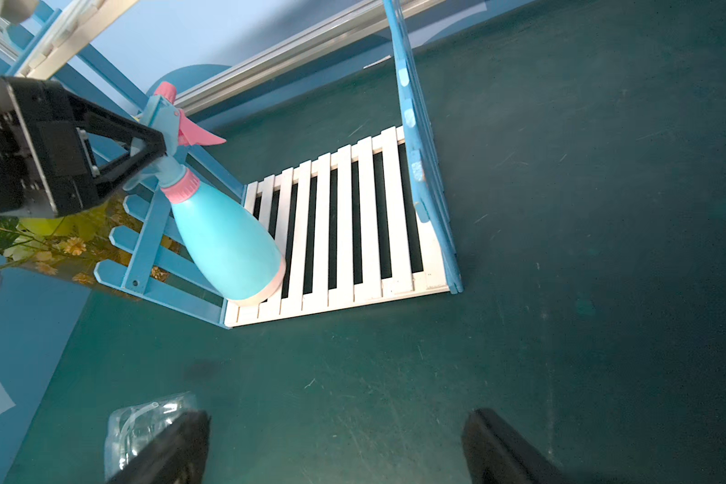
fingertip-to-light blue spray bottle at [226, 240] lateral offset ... 106 millimetres to the left
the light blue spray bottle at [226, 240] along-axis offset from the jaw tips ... 223 millimetres
